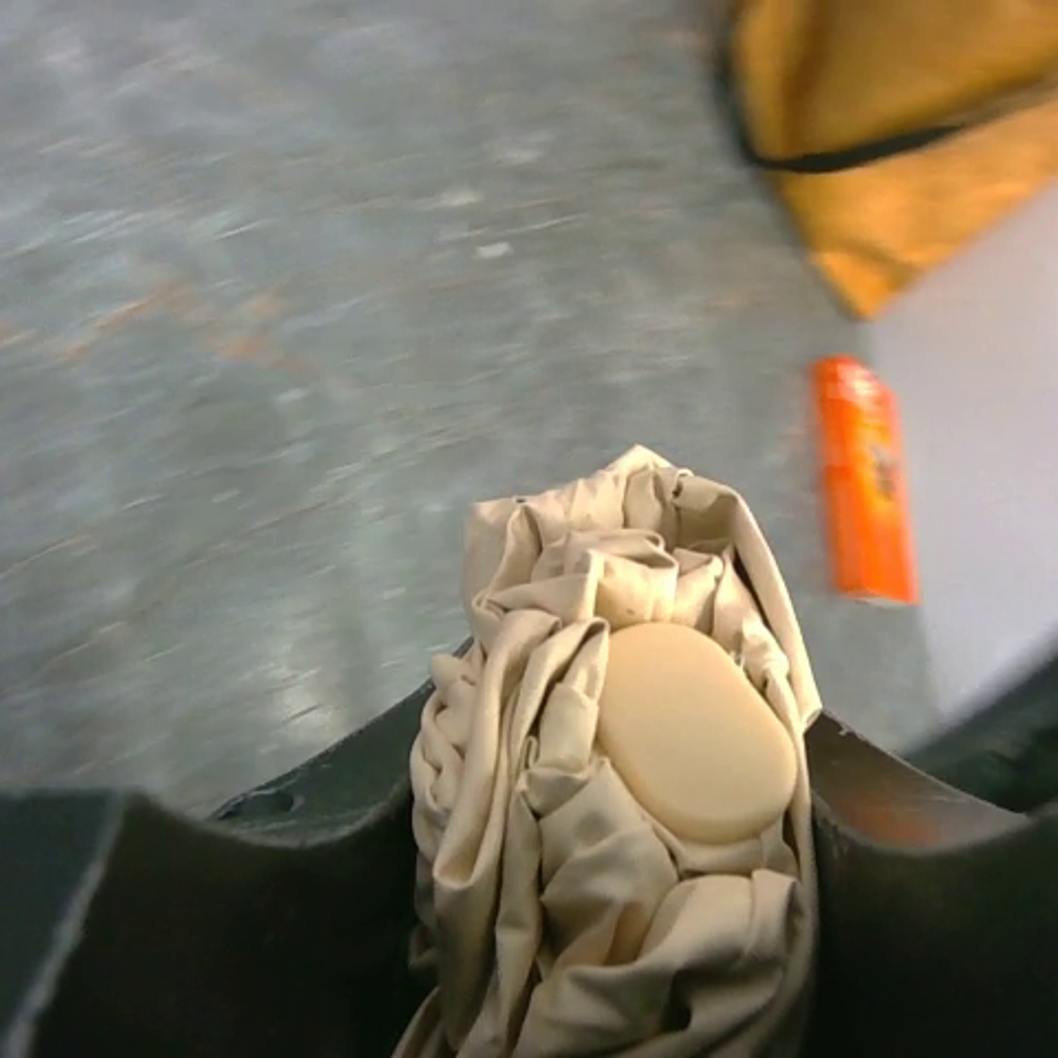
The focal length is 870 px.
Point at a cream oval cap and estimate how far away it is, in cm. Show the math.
Pixel: (693, 739)
Edge pixels: (613, 633), (760, 829)
Apparent span = √((760 - 613)² + (829 - 633)²) = 245 px
Physical span ≈ 2.5 cm
Depth = focal length × physical span / apparent span = 870 × 2.5 / 245 = 8.9 cm
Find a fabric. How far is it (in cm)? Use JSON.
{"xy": [580, 931], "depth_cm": 7.6}
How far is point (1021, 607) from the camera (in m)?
0.749
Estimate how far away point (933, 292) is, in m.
0.774
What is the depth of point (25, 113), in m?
0.211
